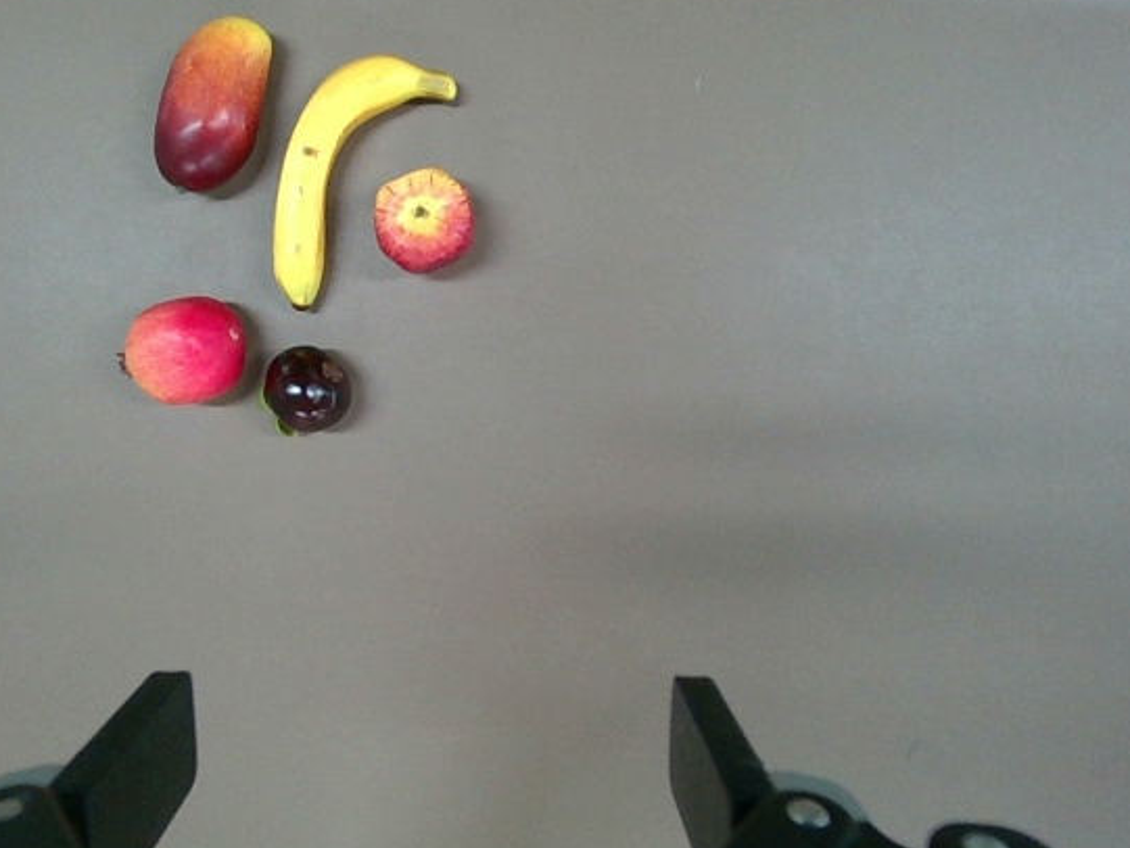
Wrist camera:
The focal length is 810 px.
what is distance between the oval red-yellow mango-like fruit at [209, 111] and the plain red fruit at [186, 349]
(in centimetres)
16 cm.

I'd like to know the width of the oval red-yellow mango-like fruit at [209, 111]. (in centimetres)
6 cm.

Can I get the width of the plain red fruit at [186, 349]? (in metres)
0.08 m.

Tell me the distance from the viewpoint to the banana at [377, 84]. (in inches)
22 in.

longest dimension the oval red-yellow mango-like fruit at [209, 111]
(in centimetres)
12 cm.

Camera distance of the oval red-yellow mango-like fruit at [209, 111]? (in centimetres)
53 cm.

